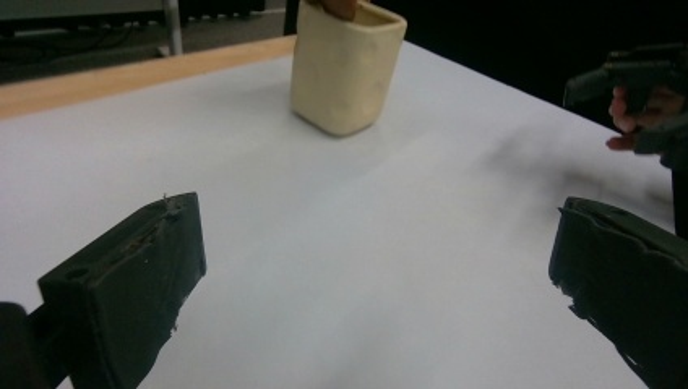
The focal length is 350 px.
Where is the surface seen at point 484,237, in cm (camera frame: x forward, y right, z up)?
(28.8, 11.7, -3.6)

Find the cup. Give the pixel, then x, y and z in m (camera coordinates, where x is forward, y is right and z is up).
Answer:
(344, 65), at (0.305, 0.002, 0.112)

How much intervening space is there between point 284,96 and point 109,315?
1.208ft

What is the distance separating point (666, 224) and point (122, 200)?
1.658 ft

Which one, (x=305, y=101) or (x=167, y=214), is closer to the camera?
(x=167, y=214)

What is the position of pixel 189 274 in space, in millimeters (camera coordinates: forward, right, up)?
(82, -36, -19)

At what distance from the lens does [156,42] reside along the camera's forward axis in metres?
1.878

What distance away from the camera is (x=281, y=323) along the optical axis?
0.197 metres

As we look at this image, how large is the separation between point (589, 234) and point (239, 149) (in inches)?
11.00

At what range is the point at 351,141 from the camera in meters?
0.358

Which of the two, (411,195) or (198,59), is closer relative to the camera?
(411,195)

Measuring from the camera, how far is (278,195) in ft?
0.907

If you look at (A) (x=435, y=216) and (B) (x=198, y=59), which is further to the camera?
(B) (x=198, y=59)

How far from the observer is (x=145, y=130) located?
0.995 feet

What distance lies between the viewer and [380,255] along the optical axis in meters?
0.251

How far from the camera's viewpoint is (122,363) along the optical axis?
61mm

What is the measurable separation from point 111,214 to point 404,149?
26.4cm

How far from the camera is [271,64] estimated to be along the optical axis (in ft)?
1.522
